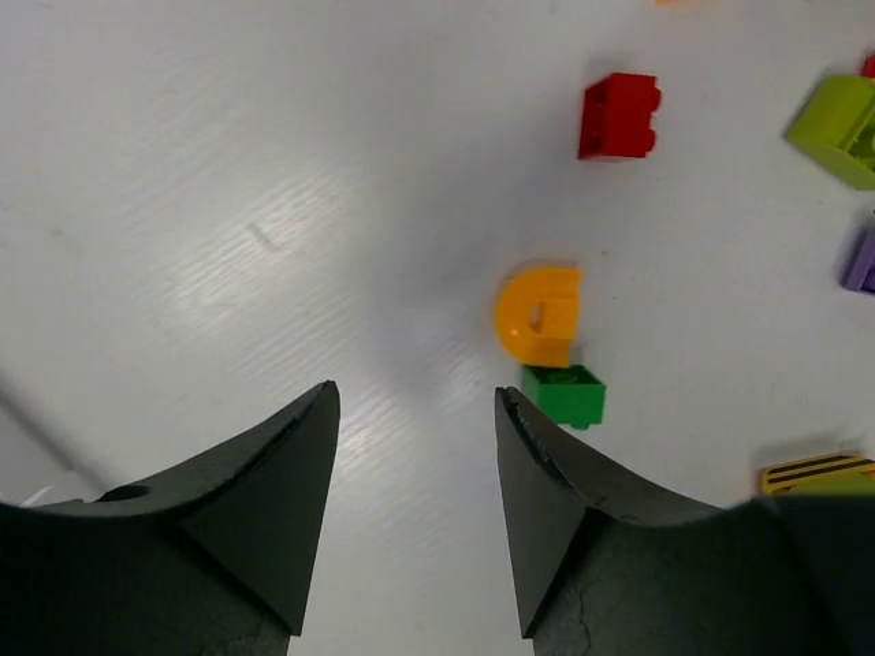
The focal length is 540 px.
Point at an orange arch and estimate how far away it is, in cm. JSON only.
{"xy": [537, 312], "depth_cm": 25.6}
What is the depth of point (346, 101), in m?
0.232
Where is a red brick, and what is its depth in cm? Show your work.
Location: (618, 116)
Edges: (618, 157), (623, 72)
Span in pixels = sqrt((623 - 618)^2 + (157 - 72)^2) = 85 px
Actual span: about 3.2 cm
Distance = focal length * actual span / span in pixels = 540 * 3.2 / 85 = 20.3 cm
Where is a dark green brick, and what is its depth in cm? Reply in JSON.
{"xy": [562, 394], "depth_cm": 23.9}
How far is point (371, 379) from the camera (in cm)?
26.3
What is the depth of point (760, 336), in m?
0.272
